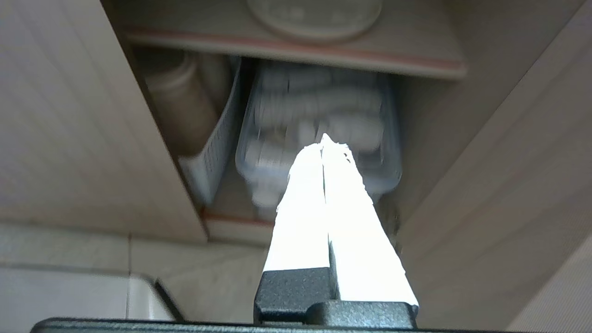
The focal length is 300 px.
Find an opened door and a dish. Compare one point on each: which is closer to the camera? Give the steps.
Opened door: at (508, 185), depth ≈ 30.4 cm
Dish: at (315, 16), depth ≈ 44.8 cm
Comparison: 30.4 < 44.8
Closer to the camera: opened door
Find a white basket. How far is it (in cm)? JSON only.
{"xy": [208, 152], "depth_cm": 59.4}
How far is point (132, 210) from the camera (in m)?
0.586
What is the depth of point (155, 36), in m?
0.403
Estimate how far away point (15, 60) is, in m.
0.310
